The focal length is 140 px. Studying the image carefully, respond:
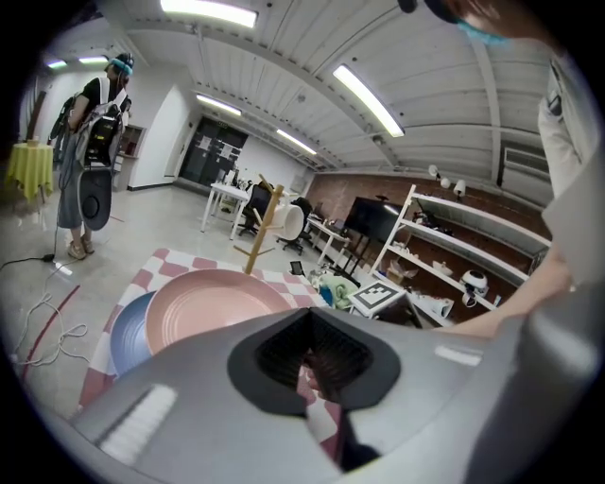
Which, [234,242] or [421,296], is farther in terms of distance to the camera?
[234,242]

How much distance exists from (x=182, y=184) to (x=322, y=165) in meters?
5.16

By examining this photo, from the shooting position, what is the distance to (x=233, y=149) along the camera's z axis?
4257 mm

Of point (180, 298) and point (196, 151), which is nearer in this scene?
point (180, 298)

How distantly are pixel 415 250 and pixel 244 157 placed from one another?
5.59 m

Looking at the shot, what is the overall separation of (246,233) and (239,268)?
2.61m

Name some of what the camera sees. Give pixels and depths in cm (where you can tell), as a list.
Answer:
- pink plate [213,307]: 21.8 cm
- blue plate [128,331]

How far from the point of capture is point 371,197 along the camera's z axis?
316.7 cm

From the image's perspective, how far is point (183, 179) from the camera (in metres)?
3.91

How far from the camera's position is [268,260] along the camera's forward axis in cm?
227.1

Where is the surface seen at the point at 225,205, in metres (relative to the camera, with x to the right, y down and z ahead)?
(-2.286, -1.007, 3.703)

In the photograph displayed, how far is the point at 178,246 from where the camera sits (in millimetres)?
1425

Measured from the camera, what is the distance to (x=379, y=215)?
7.898ft

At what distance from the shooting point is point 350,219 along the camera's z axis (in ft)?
9.71

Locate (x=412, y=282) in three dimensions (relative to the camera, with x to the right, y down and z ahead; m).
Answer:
(1.759, 0.683, 1.967)

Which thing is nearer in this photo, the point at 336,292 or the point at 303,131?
the point at 336,292

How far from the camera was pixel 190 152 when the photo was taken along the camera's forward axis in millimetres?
3696

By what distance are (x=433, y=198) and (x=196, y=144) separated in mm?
6562
